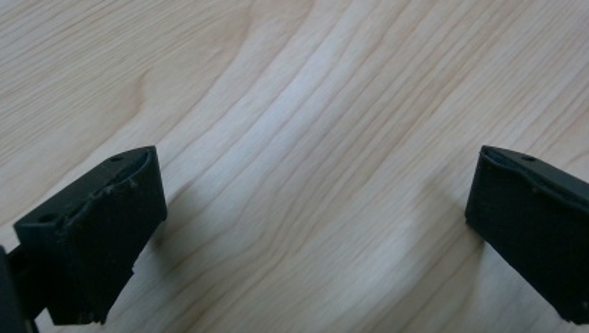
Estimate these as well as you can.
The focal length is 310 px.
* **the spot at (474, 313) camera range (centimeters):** 8.5
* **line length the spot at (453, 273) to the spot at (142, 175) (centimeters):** 8.8
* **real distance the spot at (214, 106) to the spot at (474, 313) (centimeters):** 10.2
